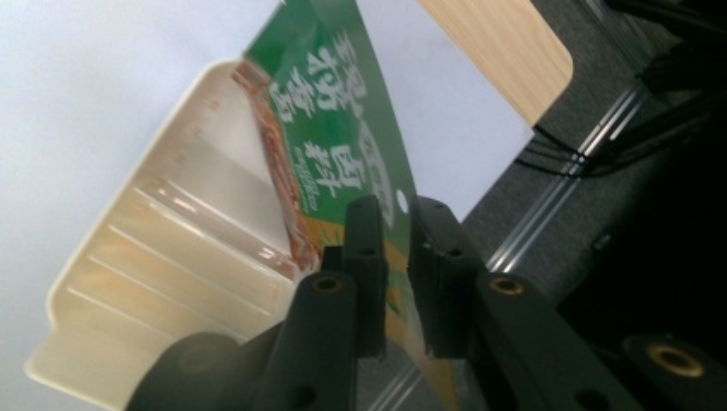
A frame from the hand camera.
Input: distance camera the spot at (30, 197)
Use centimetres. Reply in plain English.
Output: 28.4cm or so.
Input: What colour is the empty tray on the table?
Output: The tray is cream-coloured.
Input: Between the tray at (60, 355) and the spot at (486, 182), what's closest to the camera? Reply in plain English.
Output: The tray at (60, 355), I think.
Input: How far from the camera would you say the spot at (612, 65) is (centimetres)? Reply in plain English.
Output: It's roughly 111.0cm from the lens.
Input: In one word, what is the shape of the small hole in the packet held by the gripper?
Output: Round
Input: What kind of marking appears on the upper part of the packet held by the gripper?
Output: The packet bears large white Chinese characters.
